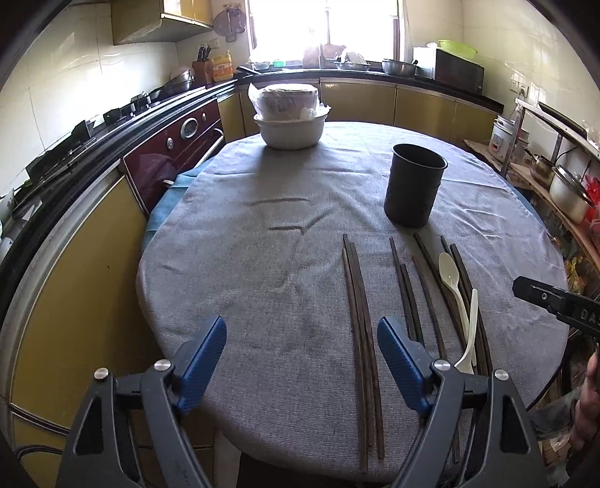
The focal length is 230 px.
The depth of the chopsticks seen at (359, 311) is 22.8 centimeters.
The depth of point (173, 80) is 91.3 centimeters.
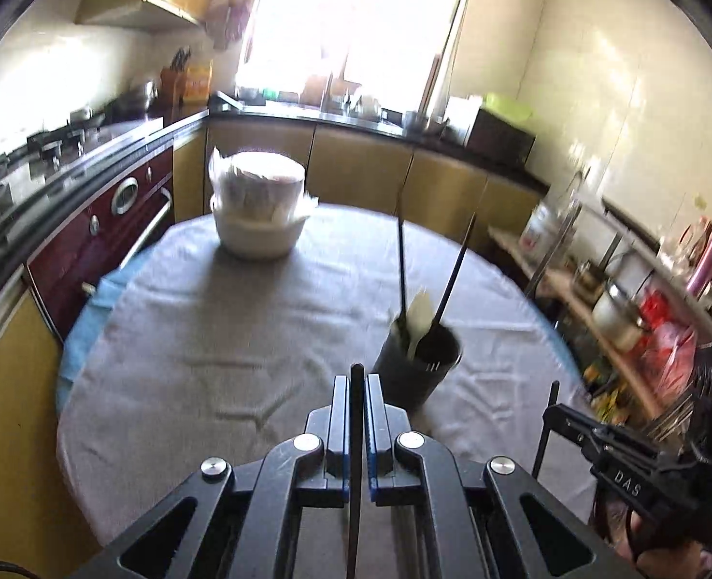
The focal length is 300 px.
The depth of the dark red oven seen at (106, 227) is 38.0 centimeters.
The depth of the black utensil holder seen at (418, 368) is 26.6 centimeters.
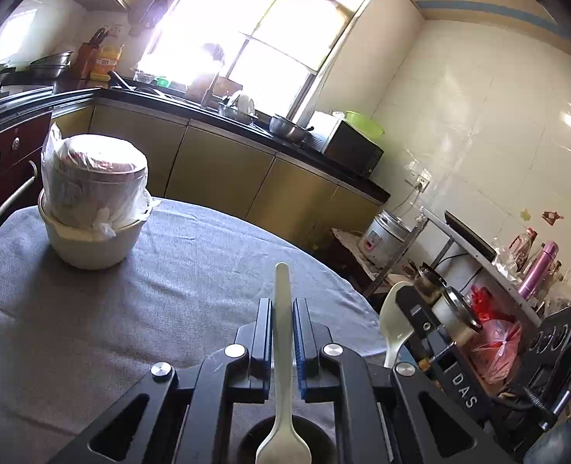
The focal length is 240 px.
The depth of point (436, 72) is 123.6 centimeters.
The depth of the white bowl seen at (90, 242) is 20.4 centimeters.
